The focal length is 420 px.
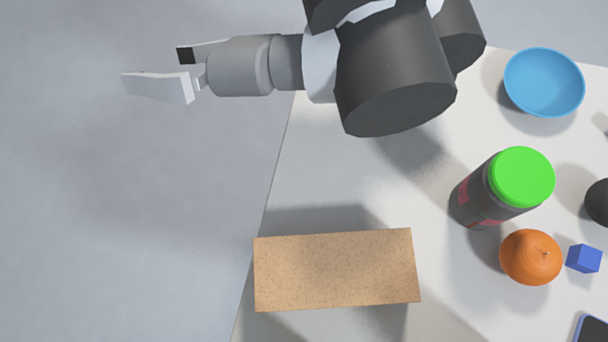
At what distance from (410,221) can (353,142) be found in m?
0.136

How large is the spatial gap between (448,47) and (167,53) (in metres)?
1.248

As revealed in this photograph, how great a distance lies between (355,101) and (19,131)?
145.4 centimetres

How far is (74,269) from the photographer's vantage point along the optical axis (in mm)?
1281

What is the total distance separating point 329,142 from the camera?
0.605 meters

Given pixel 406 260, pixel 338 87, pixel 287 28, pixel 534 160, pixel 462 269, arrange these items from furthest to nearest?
pixel 287 28, pixel 462 269, pixel 406 260, pixel 534 160, pixel 338 87

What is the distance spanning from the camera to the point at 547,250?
491 mm

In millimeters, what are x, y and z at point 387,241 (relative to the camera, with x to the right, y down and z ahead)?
(98, 82, 494)

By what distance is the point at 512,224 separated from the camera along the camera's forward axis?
0.564m

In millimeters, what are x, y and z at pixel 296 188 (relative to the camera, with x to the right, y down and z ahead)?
(-10, 25, 585)

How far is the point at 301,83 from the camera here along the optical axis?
0.425m

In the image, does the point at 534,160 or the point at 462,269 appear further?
the point at 462,269

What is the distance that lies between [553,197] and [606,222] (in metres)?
0.069

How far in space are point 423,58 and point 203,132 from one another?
1137 mm

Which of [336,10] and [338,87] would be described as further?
[338,87]

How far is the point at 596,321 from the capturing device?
1.701ft

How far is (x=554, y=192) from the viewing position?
0.577 m

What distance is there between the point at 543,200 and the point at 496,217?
0.201 ft

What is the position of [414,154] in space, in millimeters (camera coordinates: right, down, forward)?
(155, -23, 597)

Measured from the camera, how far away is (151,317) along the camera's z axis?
1.235 m

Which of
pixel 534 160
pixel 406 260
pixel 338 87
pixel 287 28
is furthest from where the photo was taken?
pixel 287 28

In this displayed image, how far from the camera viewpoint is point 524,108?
0.583 m
